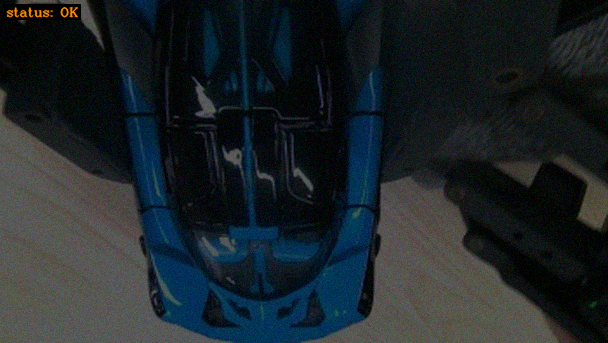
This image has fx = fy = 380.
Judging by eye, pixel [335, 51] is 72 millimeters from the camera.
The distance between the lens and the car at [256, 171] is 74 millimeters.
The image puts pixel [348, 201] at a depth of 85 millimeters.
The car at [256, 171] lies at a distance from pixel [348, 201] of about 23 millimeters.
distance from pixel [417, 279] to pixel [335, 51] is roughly 225 millimeters
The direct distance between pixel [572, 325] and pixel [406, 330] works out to 173 millimeters.
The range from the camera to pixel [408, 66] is 71 millimeters.
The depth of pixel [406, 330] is 284 millimeters.
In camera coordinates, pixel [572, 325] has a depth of 126 millimeters.
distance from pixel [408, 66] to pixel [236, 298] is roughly 68 millimeters
